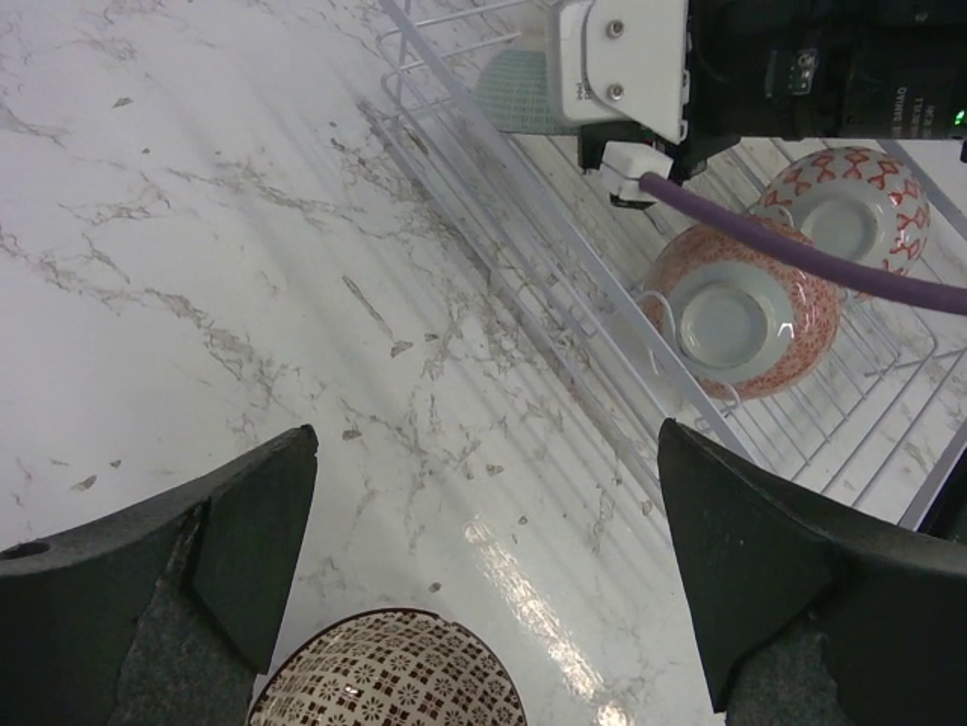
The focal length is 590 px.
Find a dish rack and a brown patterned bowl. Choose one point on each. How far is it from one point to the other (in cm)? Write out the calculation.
Dish rack: pixel (871, 434), depth: about 46.4 cm
Brown patterned bowl: pixel (354, 658), depth: about 23.8 cm
Offset across the image: about 36.1 cm
Depth offset = 46.4 - 23.8 = 22.6 cm
Total distance = sqrt(offset across the image^2 + depth offset^2) = sqrt(36.1^2 + 22.6^2) = 42.6 cm
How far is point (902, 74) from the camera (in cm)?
20.9
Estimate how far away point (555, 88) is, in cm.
20.8
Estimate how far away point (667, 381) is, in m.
0.42
